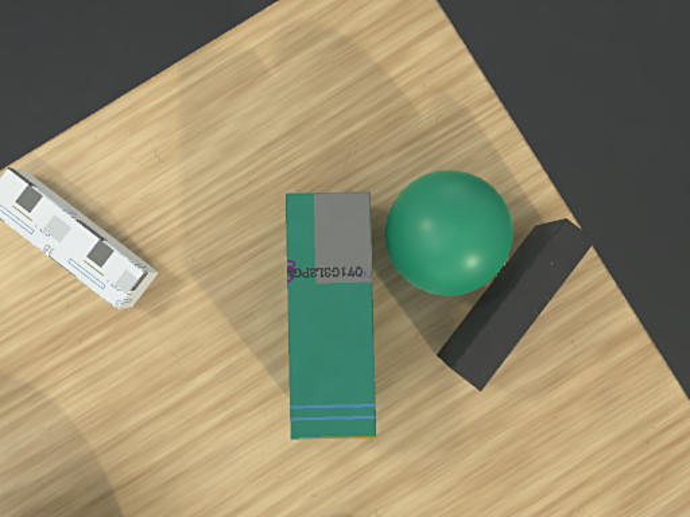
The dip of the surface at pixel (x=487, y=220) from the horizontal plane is 25°.
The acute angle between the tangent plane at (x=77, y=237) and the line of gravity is 90°.
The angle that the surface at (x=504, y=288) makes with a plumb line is 1°.
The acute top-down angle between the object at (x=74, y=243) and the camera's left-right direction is 37°.
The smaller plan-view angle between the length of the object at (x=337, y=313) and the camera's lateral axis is 89°.
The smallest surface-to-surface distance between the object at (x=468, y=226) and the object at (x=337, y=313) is 0.8 centimetres.
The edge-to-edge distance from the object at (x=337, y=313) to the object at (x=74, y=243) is 8.2 centimetres.
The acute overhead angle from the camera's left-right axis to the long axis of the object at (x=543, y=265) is 52°.
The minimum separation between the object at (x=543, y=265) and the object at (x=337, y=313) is 3.9 centimetres.
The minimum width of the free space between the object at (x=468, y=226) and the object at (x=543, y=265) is 0.9 centimetres.
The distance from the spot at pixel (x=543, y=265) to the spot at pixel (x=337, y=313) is 10.7 centimetres.
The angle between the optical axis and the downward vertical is 1°.
